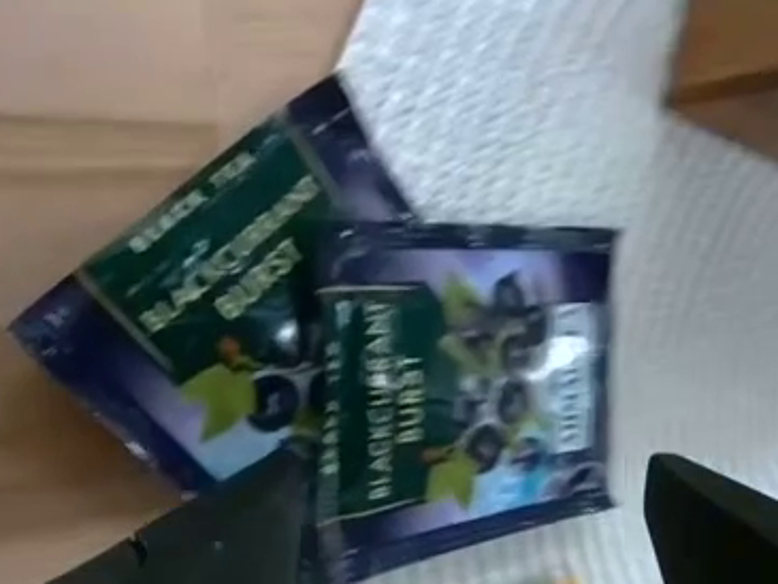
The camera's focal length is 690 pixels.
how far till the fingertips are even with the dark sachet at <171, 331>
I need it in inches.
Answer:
About 0.4 inches.
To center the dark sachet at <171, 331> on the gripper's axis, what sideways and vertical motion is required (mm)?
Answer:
51 millimetres to the left; 23 millimetres up.
